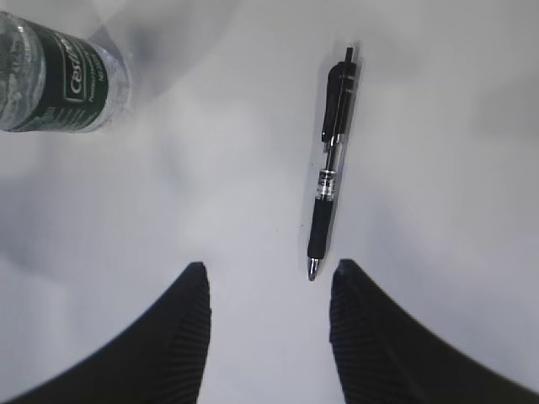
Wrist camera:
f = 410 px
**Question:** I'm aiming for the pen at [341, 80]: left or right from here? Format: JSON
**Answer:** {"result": "right"}

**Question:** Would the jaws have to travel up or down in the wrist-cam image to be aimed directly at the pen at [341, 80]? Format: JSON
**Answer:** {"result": "up"}

